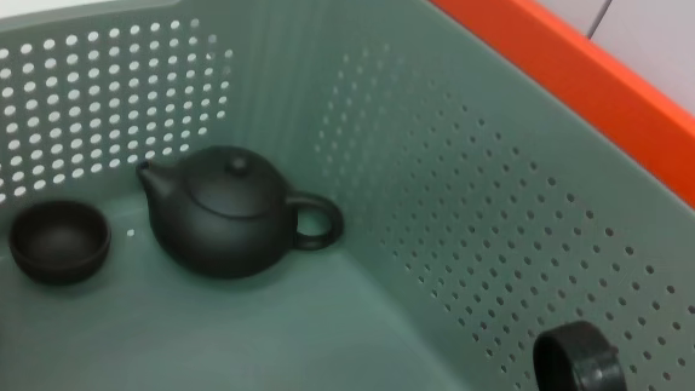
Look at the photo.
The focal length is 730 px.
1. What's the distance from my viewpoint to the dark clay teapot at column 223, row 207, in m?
~0.391 meters.
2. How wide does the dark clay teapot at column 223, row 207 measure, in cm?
~9.2 centimeters.
